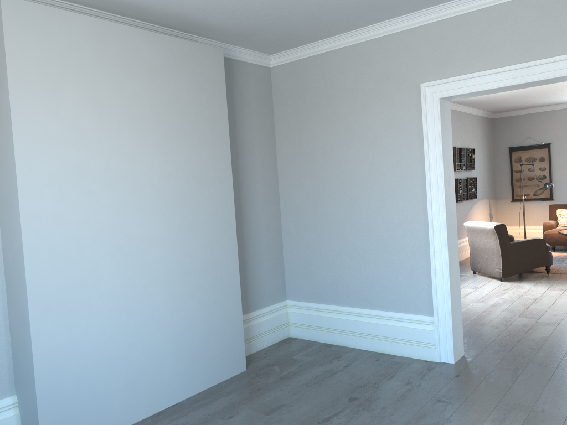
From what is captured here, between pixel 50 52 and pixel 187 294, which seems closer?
pixel 50 52

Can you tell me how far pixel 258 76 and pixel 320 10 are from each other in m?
1.19

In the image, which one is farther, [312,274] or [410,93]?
[312,274]

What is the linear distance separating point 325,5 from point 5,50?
2073 millimetres

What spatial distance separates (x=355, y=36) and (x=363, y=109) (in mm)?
617

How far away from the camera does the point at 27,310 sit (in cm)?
271

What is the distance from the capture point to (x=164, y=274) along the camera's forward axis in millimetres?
3413

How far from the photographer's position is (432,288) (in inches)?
153

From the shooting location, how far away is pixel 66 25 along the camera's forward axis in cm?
291

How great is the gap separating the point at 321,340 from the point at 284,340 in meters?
0.38

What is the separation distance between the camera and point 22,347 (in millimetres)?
2784

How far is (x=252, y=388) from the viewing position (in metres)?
3.63

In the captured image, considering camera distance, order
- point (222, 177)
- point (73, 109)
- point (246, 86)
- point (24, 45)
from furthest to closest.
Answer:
1. point (246, 86)
2. point (222, 177)
3. point (73, 109)
4. point (24, 45)

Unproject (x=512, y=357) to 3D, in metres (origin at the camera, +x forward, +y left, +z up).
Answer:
(3.90, -1.82, -1.17)

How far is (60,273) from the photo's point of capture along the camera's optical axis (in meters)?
2.84

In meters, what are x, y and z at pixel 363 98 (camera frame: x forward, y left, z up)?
(4.18, -0.68, 0.95)

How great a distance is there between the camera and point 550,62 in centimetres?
326

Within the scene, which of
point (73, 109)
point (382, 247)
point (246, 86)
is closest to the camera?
point (73, 109)

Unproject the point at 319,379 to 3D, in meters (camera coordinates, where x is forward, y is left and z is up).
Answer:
(3.72, -0.27, -1.29)

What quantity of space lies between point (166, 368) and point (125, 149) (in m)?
1.53

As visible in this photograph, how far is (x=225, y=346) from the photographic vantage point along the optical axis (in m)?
3.84

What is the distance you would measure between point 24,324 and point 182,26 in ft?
7.72
